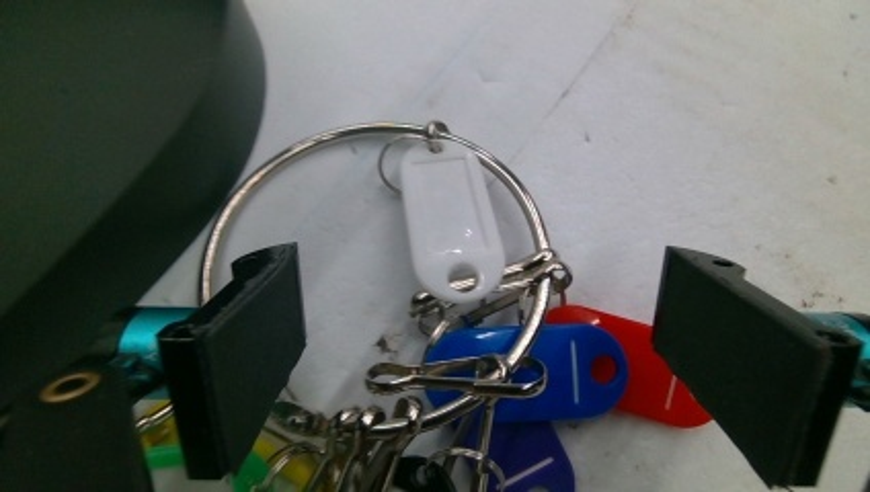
Operator: For the shortest reach from an image edge to the red tag seen at <657, 398>, should the arm enter from the right or left edge?
Robot: right
Operator: Suppose someone exchanges the positions of the red tag seen at <657, 398> and the white tag seen at <458, 251>; where would the white tag seen at <458, 251> sit relative to the red tag seen at <657, 398> in the photo, left or right?
Robot: right
Operator: I want a half-size crop that excludes the blue tag seen at <577, 351>. Which half do I discard, right or left?
Robot: right
Operator: Which is nearer to bumping into the top border of the picture: the blue tag seen at <577, 351> or the white tag seen at <458, 251>?
Robot: the white tag
